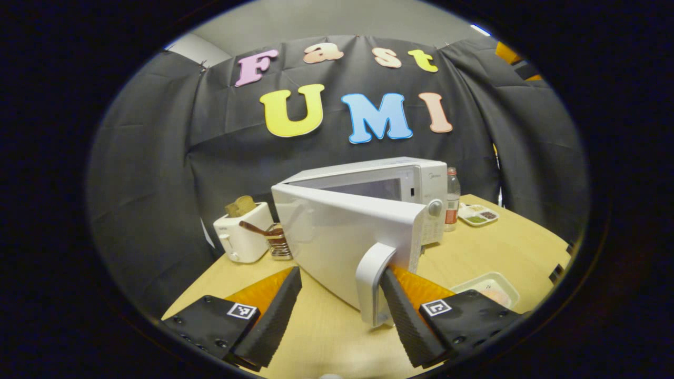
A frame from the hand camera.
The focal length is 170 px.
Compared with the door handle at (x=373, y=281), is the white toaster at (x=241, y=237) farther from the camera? yes
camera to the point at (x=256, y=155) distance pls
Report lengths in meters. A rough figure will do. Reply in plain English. Relative to the camera, the point at (x=256, y=155) sits at a depth of 0.76 m.
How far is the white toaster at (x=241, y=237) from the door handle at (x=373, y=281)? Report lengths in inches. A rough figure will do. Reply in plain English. Between the white toaster at (x=241, y=237) and the door handle at (x=373, y=281), the distance is 18 in.
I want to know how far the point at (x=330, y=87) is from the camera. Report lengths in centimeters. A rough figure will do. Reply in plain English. Relative to the camera, the point at (x=330, y=87) sits at a depth of 76 cm.
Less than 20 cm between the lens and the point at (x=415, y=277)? yes
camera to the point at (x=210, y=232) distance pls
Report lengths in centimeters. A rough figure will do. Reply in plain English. The depth of the point at (x=210, y=232) is 75 cm.
